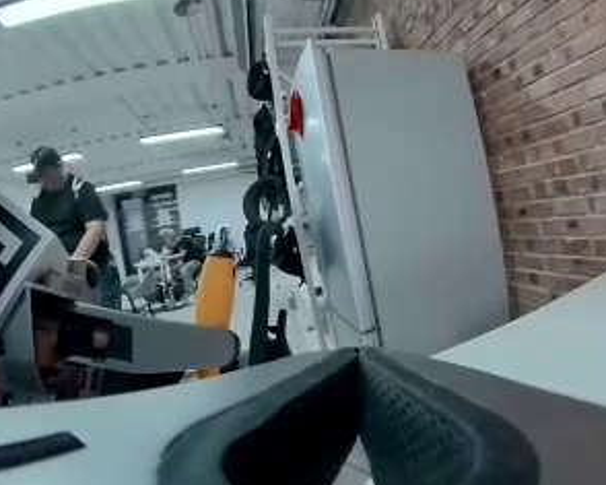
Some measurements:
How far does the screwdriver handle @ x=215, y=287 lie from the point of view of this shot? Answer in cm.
22 centimetres
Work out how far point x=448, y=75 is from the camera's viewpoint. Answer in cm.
86 centimetres
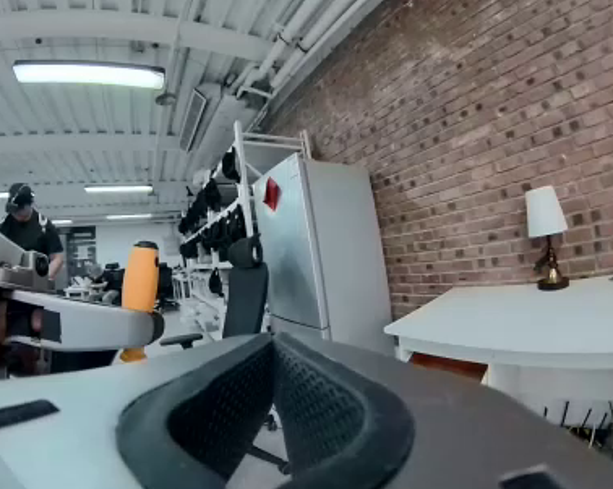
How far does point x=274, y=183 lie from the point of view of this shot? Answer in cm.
129 centimetres
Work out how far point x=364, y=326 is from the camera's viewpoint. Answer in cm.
132 centimetres
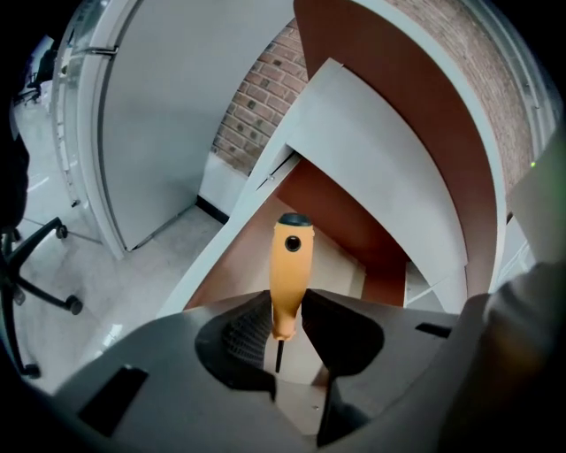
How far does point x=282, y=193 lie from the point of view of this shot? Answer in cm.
25 centimetres
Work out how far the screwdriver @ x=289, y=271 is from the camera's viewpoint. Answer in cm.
9 centimetres
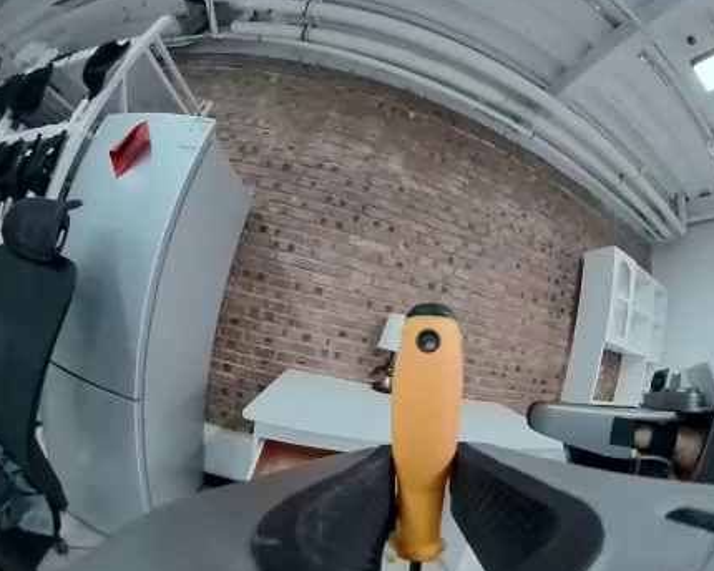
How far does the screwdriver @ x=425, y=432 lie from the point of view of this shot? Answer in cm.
7 centimetres
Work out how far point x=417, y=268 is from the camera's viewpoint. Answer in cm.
134 centimetres
